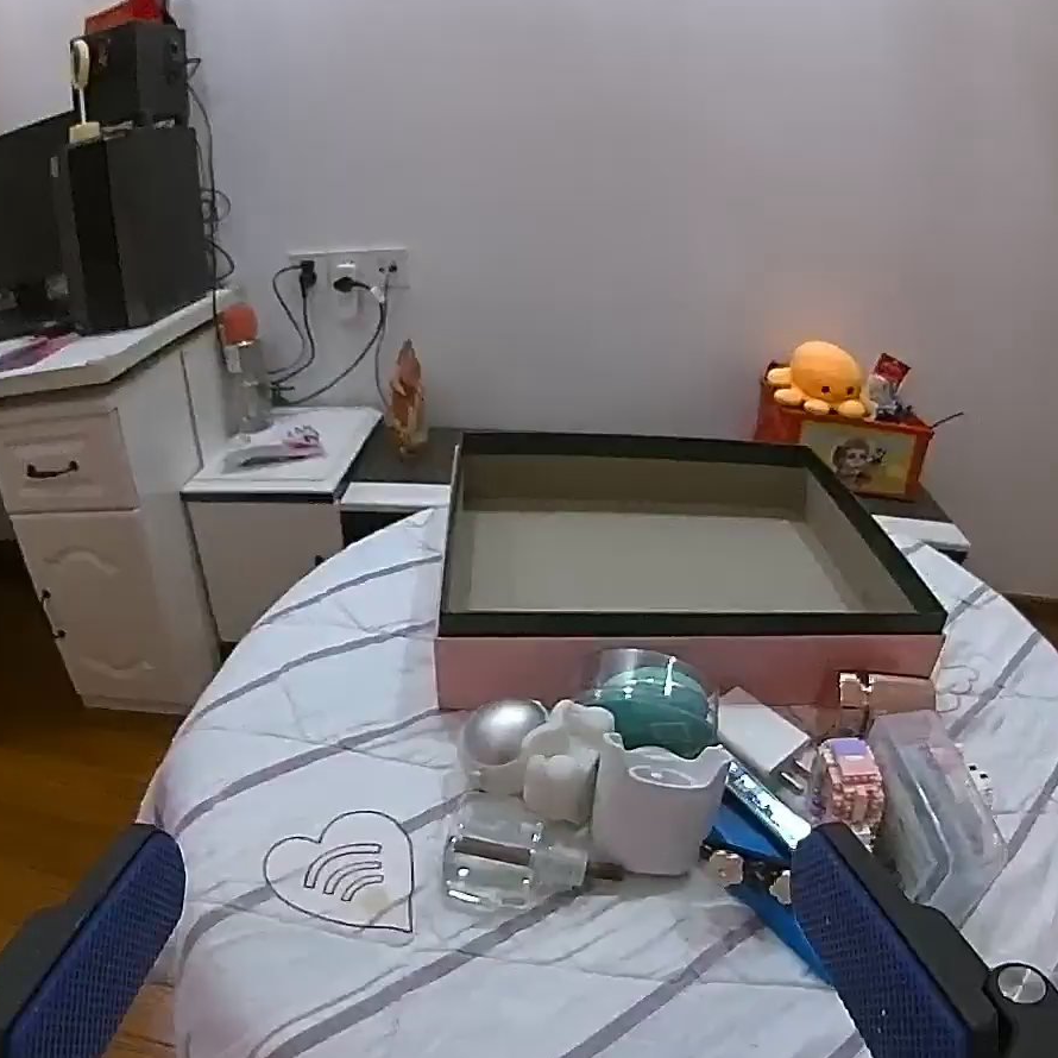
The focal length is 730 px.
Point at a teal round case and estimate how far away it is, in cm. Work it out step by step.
Position in the image: (649, 722)
Edges: (583, 689), (716, 713)
Size in pixels = √((716 - 583)² + (713 - 689)²) = 135 px
Real size ≈ 6.1 cm
Depth = focal length · real size / size in pixels = 730 · 6.1 / 135 = 33.0 cm
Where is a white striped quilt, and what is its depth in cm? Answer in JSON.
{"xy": [501, 1050], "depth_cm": 22.5}
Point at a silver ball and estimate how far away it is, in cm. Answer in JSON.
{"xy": [501, 735], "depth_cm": 30.8}
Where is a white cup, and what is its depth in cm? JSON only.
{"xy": [661, 803], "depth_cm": 27.4}
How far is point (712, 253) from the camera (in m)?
1.253
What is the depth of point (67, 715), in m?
1.359
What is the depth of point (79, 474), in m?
1.052
